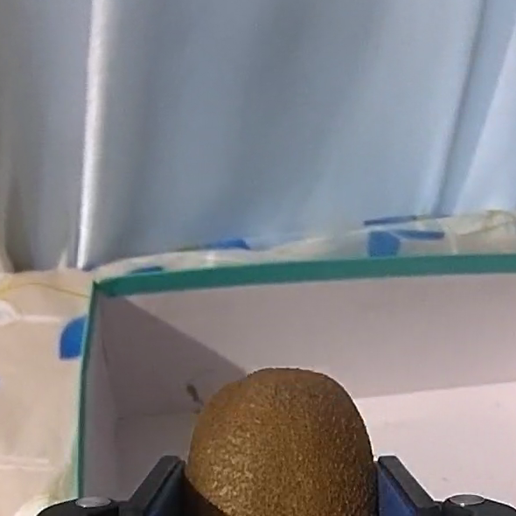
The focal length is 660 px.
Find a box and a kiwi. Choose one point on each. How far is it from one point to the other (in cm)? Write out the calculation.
Box: at (509, 377), depth: about 42.4 cm
Kiwi: at (281, 471), depth: about 12.3 cm
Gap in the image plane: about 15.9 cm
Depth gap = 42.4 - 12.3 = 30.1 cm
Distance = sqrt(gap in the image plane^2 + depth gap^2) = sqrt(15.9^2 + 30.1^2) = 34.0 cm
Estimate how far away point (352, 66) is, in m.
0.472
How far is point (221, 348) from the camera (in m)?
0.365
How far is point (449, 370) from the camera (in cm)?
40.9
